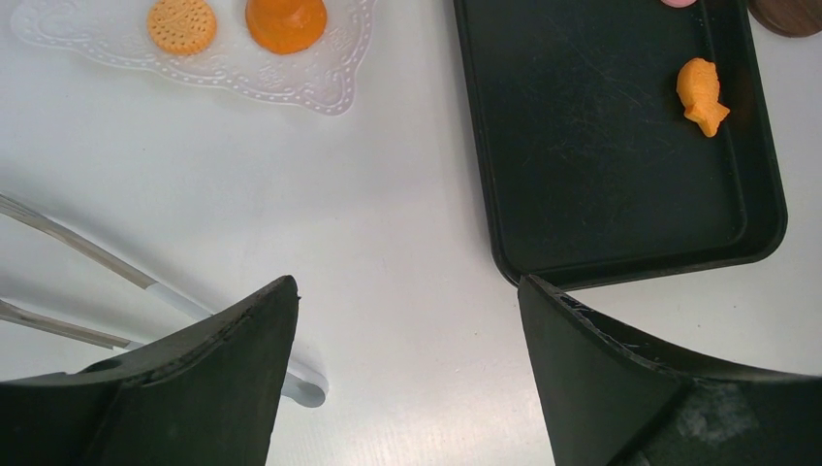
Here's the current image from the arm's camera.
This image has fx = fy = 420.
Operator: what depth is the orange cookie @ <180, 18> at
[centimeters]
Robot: approx. 31.0 centimeters
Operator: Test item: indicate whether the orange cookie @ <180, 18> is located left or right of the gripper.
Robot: left
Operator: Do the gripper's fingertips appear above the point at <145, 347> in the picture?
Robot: yes
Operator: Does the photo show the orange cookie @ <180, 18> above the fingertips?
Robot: yes
